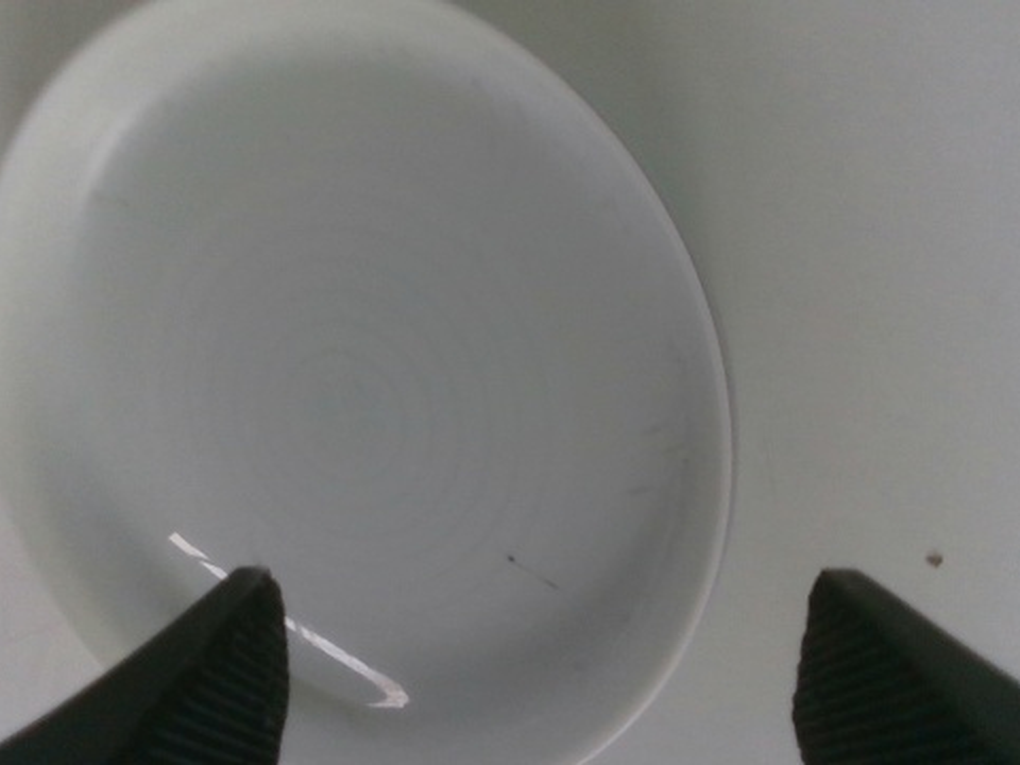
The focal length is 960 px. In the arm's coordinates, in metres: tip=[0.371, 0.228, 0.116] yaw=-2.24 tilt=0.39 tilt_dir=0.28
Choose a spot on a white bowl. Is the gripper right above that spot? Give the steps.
White bowl: at (351, 364)
Where the gripper would land: (638, 509)
Error right in the image ≈ -0.062 m
Error up in the image ≈ 0.026 m
Image right, in the arm's axes = (cos(yaw), sin(yaw)) = (cos(-2.24), sin(-2.24)) = (-0.620, -0.784)
Image up, in the arm's axes = (-sin(yaw), cos(yaw)) = (0.784, -0.620)
Move = error right · image right + error up · image up = -0.062 · (-0.620, -0.784) + 0.026 · (0.784, -0.620) = (0.059, 0.032) m
New position = tip + move = (0.371, 0.228) + (0.059, 0.032) = (0.430, 0.260) m
Distance to move = √(0.059² + 0.032²) = 0.067 m
Lined up (within 0.02 m)? 0.067 ≥ 0.02, so no
